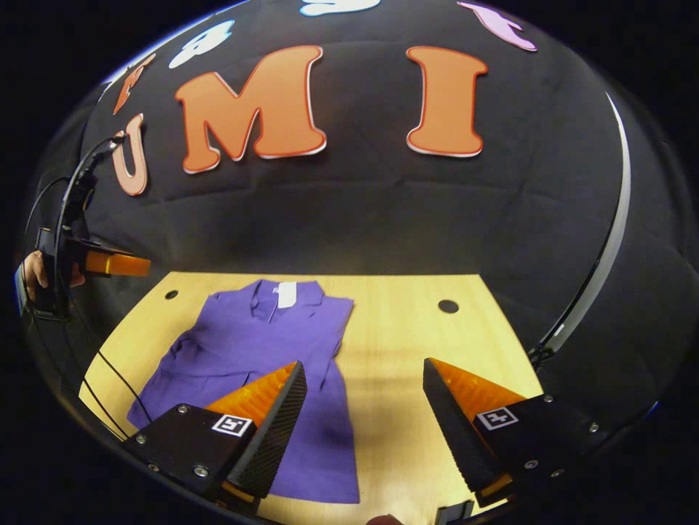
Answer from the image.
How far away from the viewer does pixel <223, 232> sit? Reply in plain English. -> It's 56.2 cm away.
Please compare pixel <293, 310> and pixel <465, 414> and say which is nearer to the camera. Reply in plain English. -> Pixel <465, 414>, by the look of it.
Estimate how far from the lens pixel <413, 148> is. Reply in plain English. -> Pixel <413, 148> sits about 38.7 cm away.
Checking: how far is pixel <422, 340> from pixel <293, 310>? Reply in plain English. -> approx 30.7 cm
